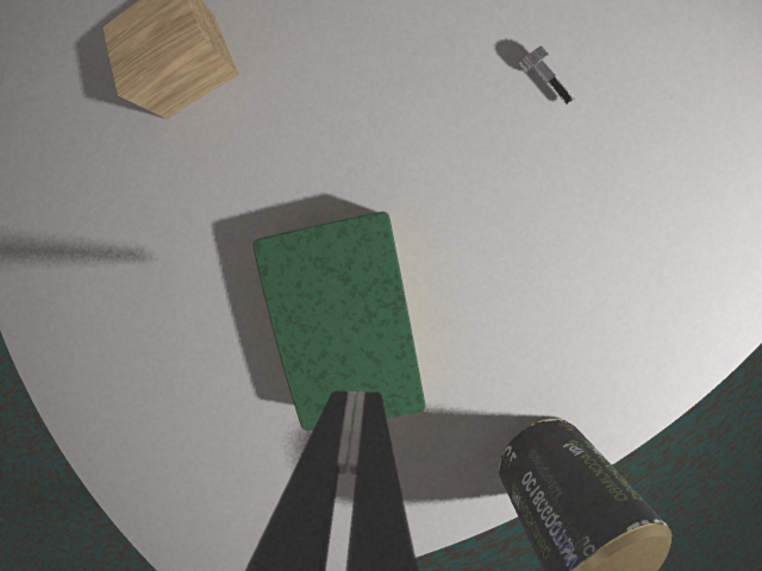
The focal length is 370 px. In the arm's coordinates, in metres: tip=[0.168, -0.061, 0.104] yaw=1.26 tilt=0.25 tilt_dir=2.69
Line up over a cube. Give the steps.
Cube: pixel (167, 54)
Spot straight below the gripper: (364, 329)
Error right in the picture ≈ -0.100 m
Error up in the picture ≈ 0.142 m
Picture right, in the arm's axes = (cos(yaw), sin(yaw)) = (cos(1.26), sin(1.26)) = (0.306, 0.952)
Picture up, in the arm's axes = (-sin(yaw), cos(yaw)) = (-0.952, 0.306)
Move = error right · picture right + error up · picture up = -0.100 · (0.306, 0.952) + 0.142 · (-0.952, 0.306) = (-0.166, -0.052) m
Goal = tip + move = (0.168, -0.061) + (-0.166, -0.052) = (0.002, -0.113) m
Length of the move = √((-0.166)² + (-0.052)²) = 0.174 m
Lined up before the move (within 0.02 m)? 0.174 ≥ 0.02, so no
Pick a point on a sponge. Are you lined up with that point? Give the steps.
Sponge: pixel (341, 314)
Spot straight below the gripper: (364, 329)
Error right in the picture ≈ -0.012 m
Error up in the picture ≈ 0.008 m
Picture right, in the arm's axes = (cos(yaw), sin(yaw)) = (cos(1.26), sin(1.26)) = (0.306, 0.952)
Picture up, in the arm's axes = (-sin(yaw), cos(yaw)) = (-0.952, 0.306)
Move = error right · picture right + error up · picture up = -0.012 · (0.306, 0.952) + 0.008 · (-0.952, 0.306) = (-0.011, -0.009) m
Goal = tip + move = (0.168, -0.061) + (-0.011, -0.009) = (0.157, -0.070) m
Length of the move = √((-0.011)² + (-0.009)²) = 0.014 m
Lined up (within 0.02 m)? 0.014 < 0.02, so yes
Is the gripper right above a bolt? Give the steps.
Bolt: pixel (544, 71)
Spot straight below the gripper: (364, 329)
Error right in the picture ≈ 0.104 m
Error up in the picture ≈ 0.150 m
Picture right, in the arm's axes = (cos(yaw), sin(yaw)) = (cos(1.26), sin(1.26)) = (0.306, 0.952)
Picture up, in the arm's axes = (-sin(yaw), cos(yaw)) = (-0.952, 0.306)
Move = error right · picture right + error up · picture up = 0.104 · (0.306, 0.952) + 0.150 · (-0.952, 0.306) = (-0.111, 0.145) m
Goal = tip + move = (0.168, -0.061) + (-0.111, 0.145) = (0.057, 0.084) m
Length of the move = √((-0.111)² + 0.145²) = 0.183 m
Lined up (within 0.02 m)? 0.183 ≥ 0.02, so no
